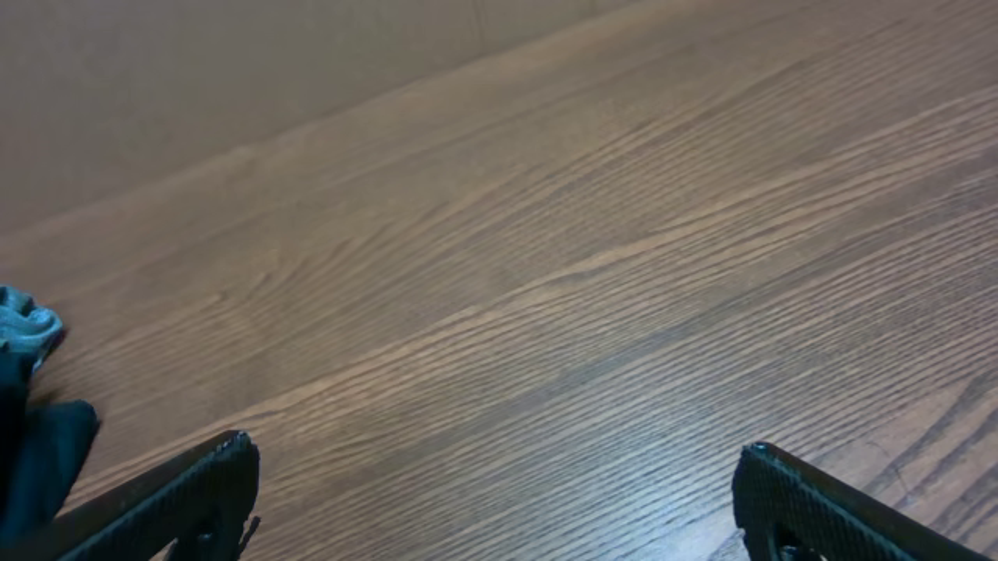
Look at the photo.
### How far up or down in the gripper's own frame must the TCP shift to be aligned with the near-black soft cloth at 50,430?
down 5.0 inches

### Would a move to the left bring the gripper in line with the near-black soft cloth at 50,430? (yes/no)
yes

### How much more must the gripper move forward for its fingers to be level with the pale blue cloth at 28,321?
9.3 inches

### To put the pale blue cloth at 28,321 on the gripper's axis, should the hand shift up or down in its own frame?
down

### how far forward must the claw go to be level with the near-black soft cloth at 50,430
5.7 inches

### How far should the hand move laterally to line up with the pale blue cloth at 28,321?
left 13.2 inches

